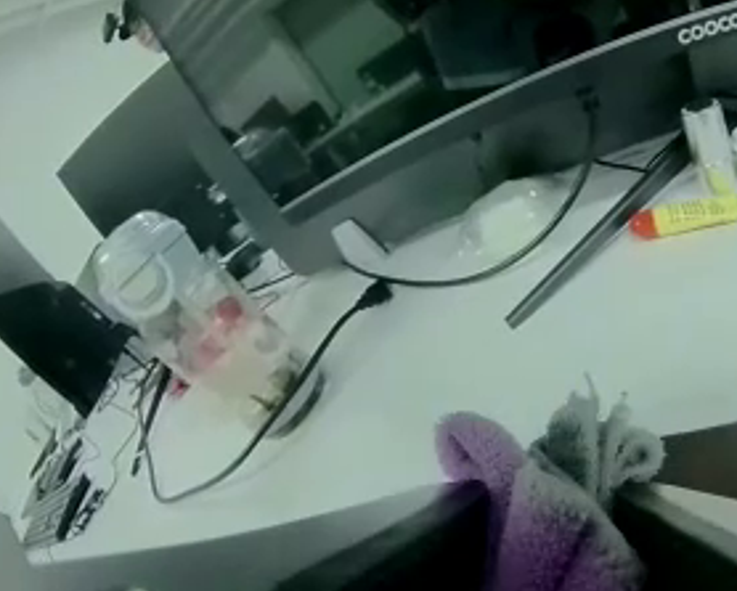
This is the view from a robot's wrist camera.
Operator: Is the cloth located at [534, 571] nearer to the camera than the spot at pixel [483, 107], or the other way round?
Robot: The cloth located at [534, 571]
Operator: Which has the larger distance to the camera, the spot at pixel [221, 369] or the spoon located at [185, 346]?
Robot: Spoon not visible
